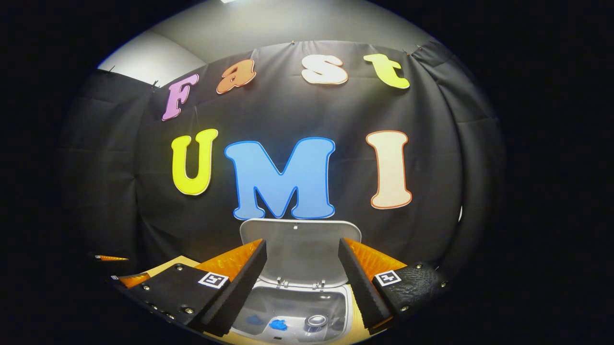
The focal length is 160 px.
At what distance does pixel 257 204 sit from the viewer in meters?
0.483

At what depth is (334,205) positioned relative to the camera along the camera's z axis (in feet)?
1.531

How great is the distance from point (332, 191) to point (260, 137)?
1.013 ft

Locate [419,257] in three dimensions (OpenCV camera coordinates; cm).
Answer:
(50.4, 40.4, 43.5)

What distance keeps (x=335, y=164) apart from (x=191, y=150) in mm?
580

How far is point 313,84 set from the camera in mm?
478

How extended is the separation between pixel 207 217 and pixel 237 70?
0.767 meters

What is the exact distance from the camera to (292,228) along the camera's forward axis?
217mm

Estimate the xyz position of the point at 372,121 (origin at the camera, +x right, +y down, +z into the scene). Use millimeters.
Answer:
(231, -212, 456)

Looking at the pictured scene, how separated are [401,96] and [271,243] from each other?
2.273ft

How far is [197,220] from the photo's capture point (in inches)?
19.91

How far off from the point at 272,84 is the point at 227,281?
65.1 centimetres

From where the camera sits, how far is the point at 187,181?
1.664 feet

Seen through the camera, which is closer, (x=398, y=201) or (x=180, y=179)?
(x=398, y=201)

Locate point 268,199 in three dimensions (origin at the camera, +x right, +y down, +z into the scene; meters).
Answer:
(-0.117, 0.085, 0.479)

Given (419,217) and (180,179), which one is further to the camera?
(180,179)

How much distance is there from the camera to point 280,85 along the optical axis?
49.1cm

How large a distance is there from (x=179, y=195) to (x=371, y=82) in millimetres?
966

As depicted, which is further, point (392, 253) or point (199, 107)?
point (199, 107)

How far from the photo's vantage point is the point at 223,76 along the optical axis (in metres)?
0.521

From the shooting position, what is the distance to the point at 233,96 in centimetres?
50.8
